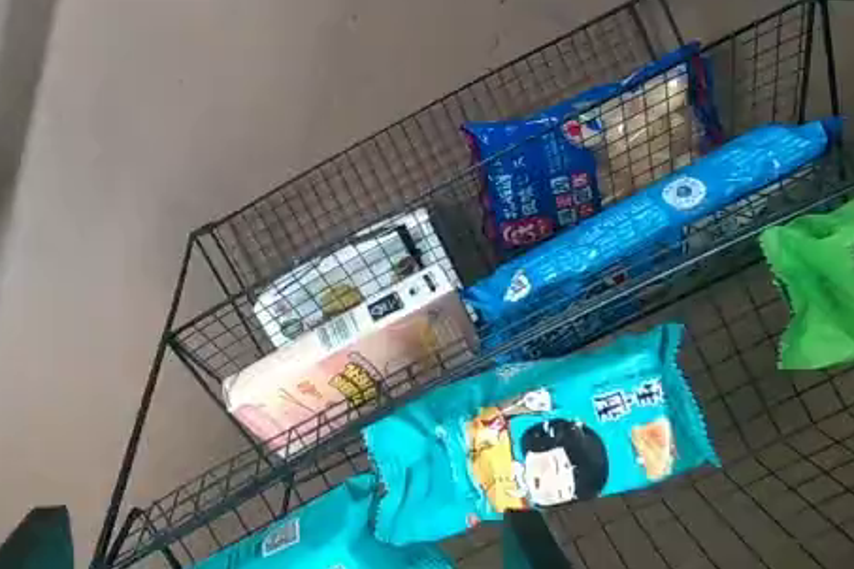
Q1. With x growing to the right, is centre_x minus the green bag seen at (834, 260)'s x less than zero? Return JSON.
A1. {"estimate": "yes"}

Q2. To grab the boxed snack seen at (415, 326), should the operator jog the gripper to the left or right, as seen in the camera image? Return JSON.
A2. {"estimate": "right"}

Q3. If the right half of the photo were blacked out, could you still see the green bag seen at (834, 260)? Return JSON.
A3. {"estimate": "no"}

